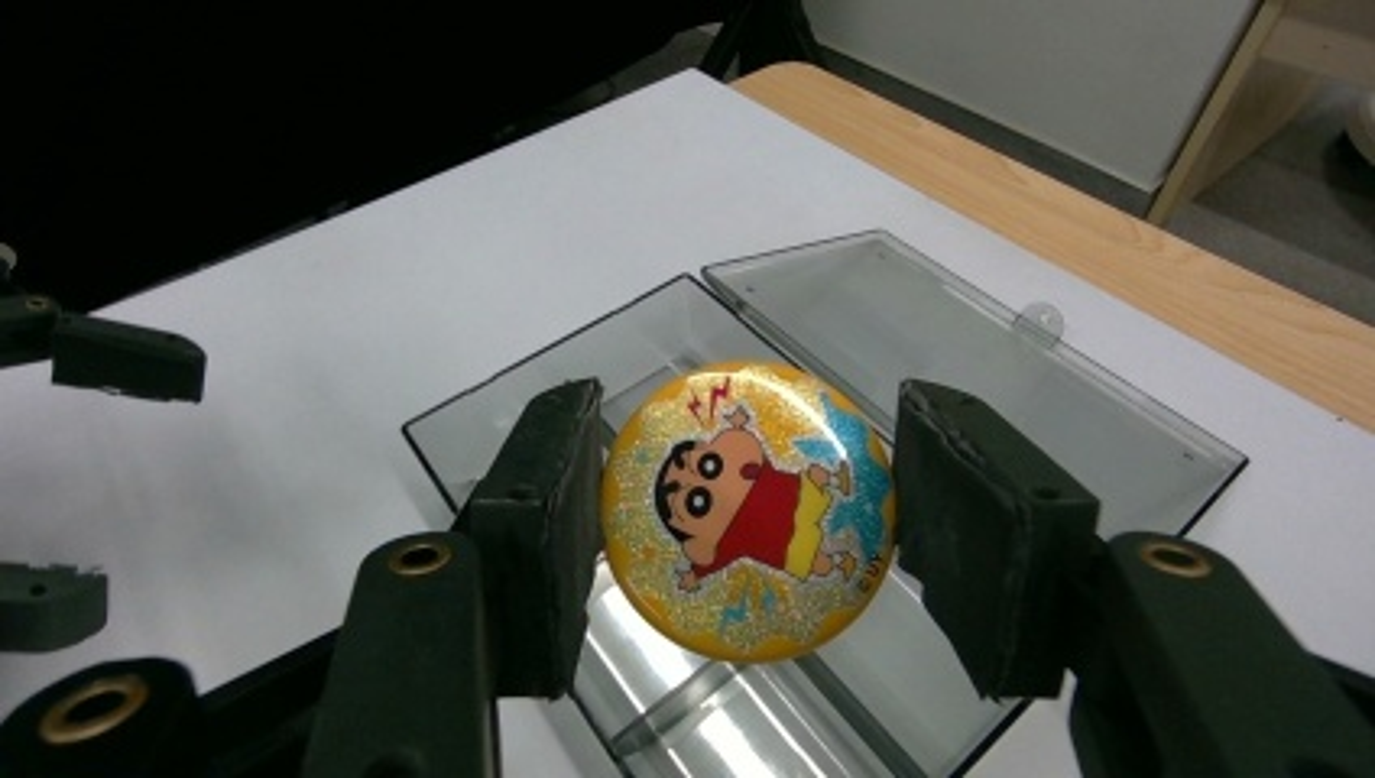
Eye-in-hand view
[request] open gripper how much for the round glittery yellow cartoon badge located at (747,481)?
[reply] approx. 0.036 m
